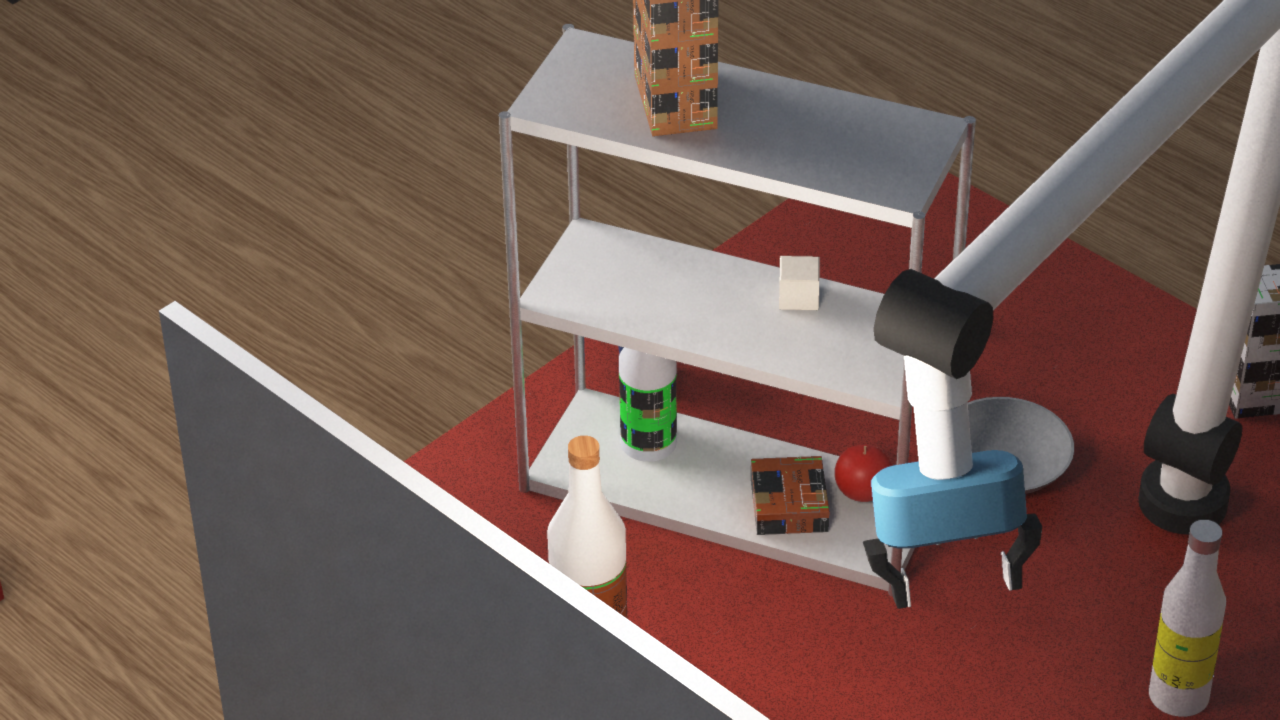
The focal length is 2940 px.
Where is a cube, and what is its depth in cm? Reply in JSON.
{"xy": [799, 283], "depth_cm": 296.4}
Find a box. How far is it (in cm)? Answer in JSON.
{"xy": [789, 495], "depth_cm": 309.2}
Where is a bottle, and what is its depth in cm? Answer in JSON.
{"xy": [647, 405], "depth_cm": 312.2}
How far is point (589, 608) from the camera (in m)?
2.517
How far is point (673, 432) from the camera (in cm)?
317.1
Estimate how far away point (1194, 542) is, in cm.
278.7
